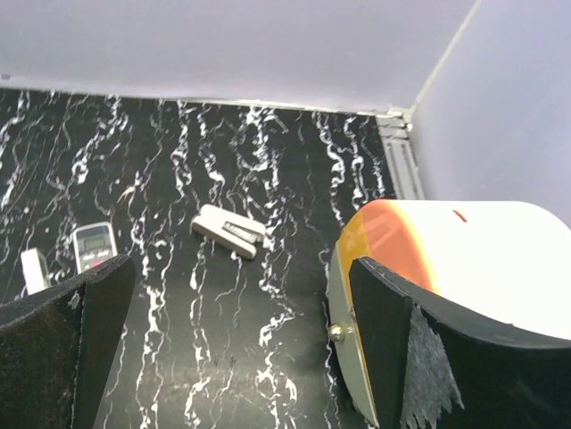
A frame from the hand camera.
Tell me which of point x=142, y=47 and point x=405, y=227 sits nearer to the lens. Answer in JSON.

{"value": "point x=405, y=227"}

Tell me which of point x=478, y=410 and point x=308, y=103 sits nearer to the lens. Answer in JSON.

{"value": "point x=478, y=410"}

Tell me which of point x=349, y=168 and point x=172, y=20 sits nearer to the lens. Answer in JSON.

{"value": "point x=172, y=20"}

Between point x=478, y=410 and point x=349, y=168, what's the distance, in cm? Answer in JSON.

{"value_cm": 66.0}

Checking: how far is point x=405, y=227 from point x=308, y=103, in cm? Answer in JSON.

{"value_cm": 48.3}

